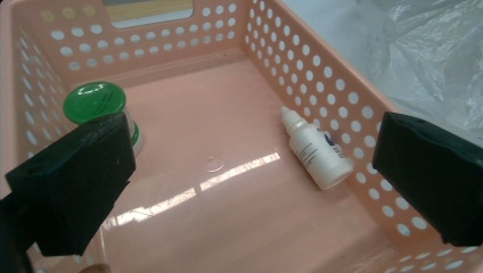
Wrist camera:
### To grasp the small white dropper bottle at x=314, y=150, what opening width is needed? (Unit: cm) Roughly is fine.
3 cm

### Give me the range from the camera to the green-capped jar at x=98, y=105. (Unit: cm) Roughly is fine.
17 cm

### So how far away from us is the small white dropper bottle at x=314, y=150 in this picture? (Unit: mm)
199 mm

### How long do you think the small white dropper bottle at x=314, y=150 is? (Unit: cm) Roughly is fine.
8 cm

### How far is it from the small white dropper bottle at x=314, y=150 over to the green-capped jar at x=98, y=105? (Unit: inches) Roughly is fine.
6 in

